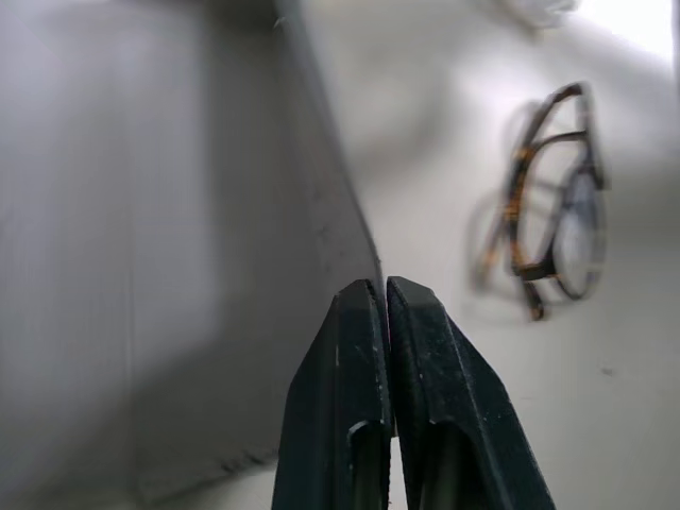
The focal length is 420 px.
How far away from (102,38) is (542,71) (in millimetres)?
221

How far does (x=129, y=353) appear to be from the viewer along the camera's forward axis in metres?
0.109

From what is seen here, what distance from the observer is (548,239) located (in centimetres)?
17.9

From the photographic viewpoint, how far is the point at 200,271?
0.125 metres

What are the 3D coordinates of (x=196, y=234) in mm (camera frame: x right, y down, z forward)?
(-46, -6, 129)

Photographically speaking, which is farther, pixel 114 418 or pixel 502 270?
pixel 502 270

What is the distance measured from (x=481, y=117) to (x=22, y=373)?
0.657 ft

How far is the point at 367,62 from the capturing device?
0.192 meters

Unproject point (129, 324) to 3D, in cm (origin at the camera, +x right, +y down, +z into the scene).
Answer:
(-5.8, 1.9, 11.2)

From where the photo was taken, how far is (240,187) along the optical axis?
0.141 m

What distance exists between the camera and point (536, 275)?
161mm

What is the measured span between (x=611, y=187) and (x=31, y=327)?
24.3 cm

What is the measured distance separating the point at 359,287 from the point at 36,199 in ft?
0.324

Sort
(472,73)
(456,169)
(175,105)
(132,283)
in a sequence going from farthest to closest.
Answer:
(472,73) > (456,169) > (175,105) > (132,283)

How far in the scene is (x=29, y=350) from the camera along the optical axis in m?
0.102

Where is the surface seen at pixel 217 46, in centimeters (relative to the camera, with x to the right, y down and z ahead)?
(-5.0, -8.2, 16.4)

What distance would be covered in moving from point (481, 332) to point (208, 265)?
9.5 centimetres

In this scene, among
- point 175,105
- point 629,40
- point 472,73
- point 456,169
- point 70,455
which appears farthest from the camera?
point 629,40

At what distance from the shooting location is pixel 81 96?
13.7 centimetres

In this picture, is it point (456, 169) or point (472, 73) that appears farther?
point (472, 73)

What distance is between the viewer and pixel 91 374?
0.342 feet

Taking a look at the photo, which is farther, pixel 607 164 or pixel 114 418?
pixel 607 164

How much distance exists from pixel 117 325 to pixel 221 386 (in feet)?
0.105
